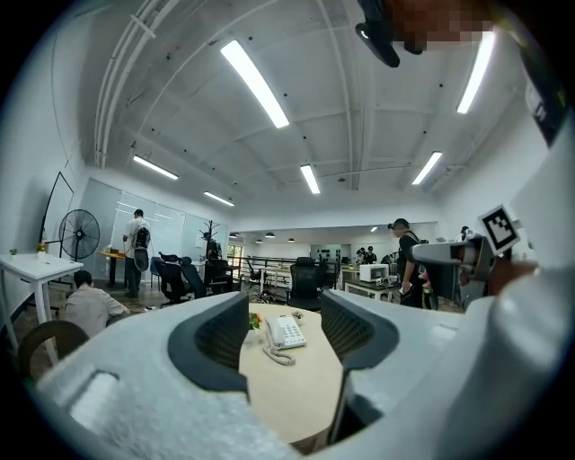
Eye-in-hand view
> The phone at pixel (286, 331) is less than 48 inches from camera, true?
Yes.
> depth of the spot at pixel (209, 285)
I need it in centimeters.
That's 162.6 centimeters.
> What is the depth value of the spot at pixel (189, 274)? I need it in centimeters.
The depth is 166.9 centimeters.
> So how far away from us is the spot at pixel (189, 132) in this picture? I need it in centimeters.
239.8 centimeters or so.
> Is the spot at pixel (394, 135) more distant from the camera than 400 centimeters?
No.
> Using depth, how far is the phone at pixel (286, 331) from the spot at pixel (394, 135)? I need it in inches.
It comes to 147.2 inches.
